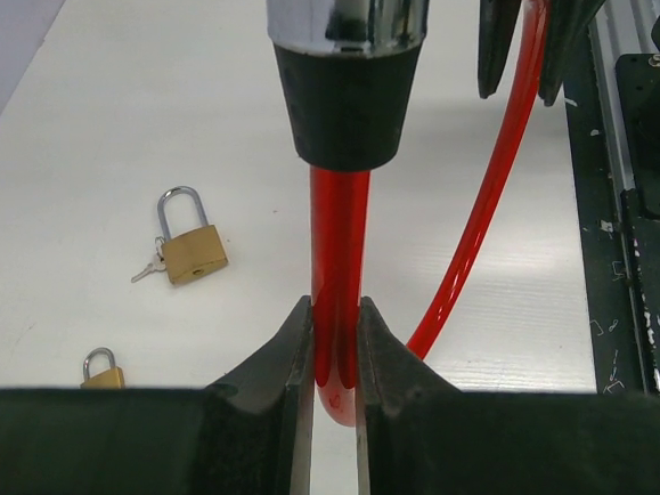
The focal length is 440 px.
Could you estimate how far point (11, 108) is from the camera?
23.42 inches

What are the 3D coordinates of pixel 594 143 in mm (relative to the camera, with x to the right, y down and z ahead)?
(276, -109, 449)

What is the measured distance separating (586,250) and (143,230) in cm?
44.5

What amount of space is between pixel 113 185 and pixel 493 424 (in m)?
0.550

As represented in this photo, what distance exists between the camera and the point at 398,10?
0.062m

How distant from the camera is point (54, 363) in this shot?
1.396 feet

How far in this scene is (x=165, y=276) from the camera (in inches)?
17.58

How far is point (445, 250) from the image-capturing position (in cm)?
41.0

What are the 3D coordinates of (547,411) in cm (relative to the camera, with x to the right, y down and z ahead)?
(1.6, 1.2, 3.2)

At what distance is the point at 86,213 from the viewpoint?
1.634ft

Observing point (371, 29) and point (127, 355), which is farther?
point (127, 355)

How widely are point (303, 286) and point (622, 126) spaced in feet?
1.182

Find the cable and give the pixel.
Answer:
(335, 256)

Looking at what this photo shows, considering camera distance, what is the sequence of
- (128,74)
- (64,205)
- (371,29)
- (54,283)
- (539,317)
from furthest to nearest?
(128,74)
(64,205)
(54,283)
(539,317)
(371,29)

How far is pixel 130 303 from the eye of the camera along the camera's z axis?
1.442ft

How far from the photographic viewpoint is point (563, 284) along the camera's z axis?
37.8 cm

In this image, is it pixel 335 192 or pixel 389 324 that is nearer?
pixel 335 192

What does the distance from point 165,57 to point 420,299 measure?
0.466 metres
